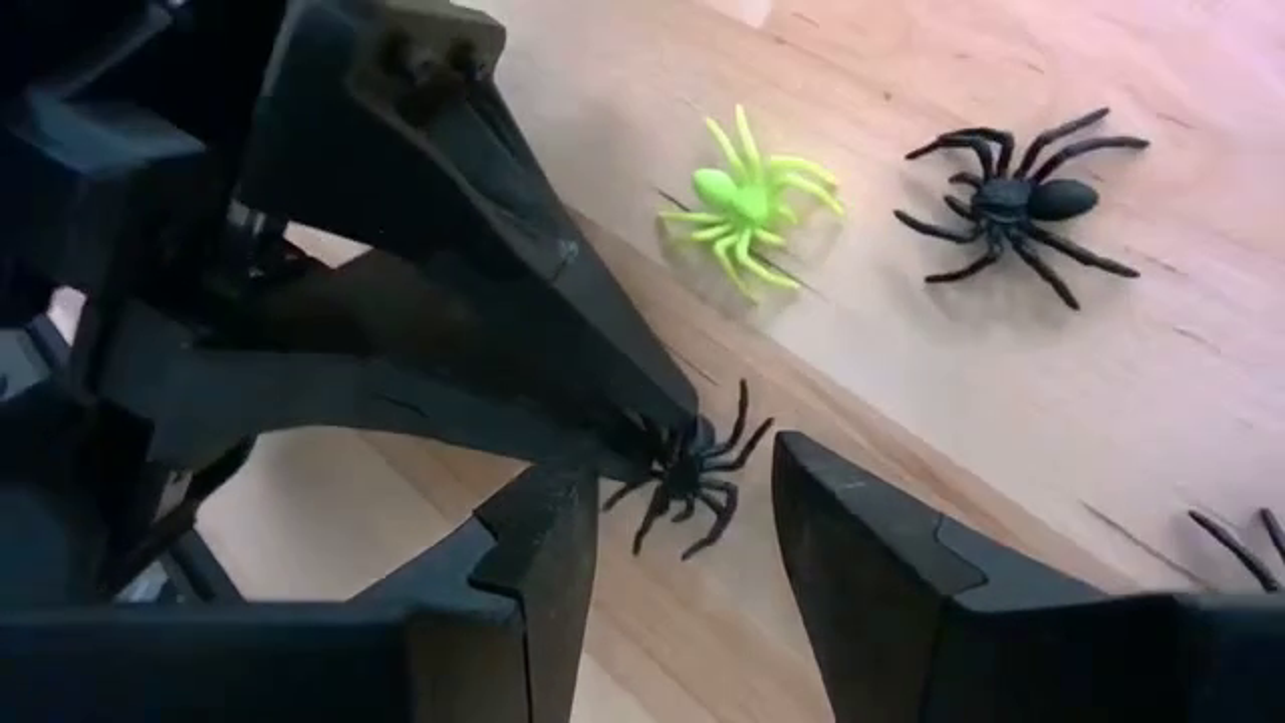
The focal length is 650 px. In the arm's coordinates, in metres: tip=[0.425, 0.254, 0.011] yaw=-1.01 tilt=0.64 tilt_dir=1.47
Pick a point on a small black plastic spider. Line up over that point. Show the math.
Small black plastic spider: at (1251, 561)
Going straight down, the gripper lands at: (725, 462)
Gap right in the image ≈ 0.072 m
Gap up in the image ≈ -0.007 m
Image right, in the arm's axes = (cos(yaw), sin(yaw)) = (cos(-1.01), sin(-1.01)) = (0.532, -0.847)
Image up, in the arm's axes = (-sin(yaw), cos(yaw)) = (0.847, 0.532)
Move = gap right · image right + gap up · image up = 0.072 · (0.532, -0.847) + (-0.007) · (0.847, 0.532) = (0.032, -0.065) m
Target = tip + move = (0.425, 0.254) + (0.032, -0.065) = (0.457, 0.189) m
Distance to move = √(0.032² + (-0.065)²) = 0.072 m
Lined up already (within 0.02 m)? 0.072 ≥ 0.02, so no
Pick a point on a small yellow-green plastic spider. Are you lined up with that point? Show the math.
Small yellow-green plastic spider: at (747, 211)
Going straight down, the gripper lands at: (725, 462)
Gap right in the image ≈ 0.006 m
Gap up in the image ≈ 0.043 m
Image right, in the arm's axes = (cos(yaw), sin(yaw)) = (cos(-1.01), sin(-1.01)) = (0.532, -0.847)
Image up, in the arm's axes = (-sin(yaw), cos(yaw)) = (0.847, 0.532)
Move = gap right · image right + gap up · image up = 0.006 · (0.532, -0.847) + 0.043 · (0.847, 0.532) = (0.040, 0.018) m
Target = tip + move = (0.425, 0.254) + (0.040, 0.018) = (0.465, 0.272) m
Distance to move = √(0.040² + 0.018²) = 0.044 m
Lined up (within 0.02 m)? 0.044 ≥ 0.02, so no
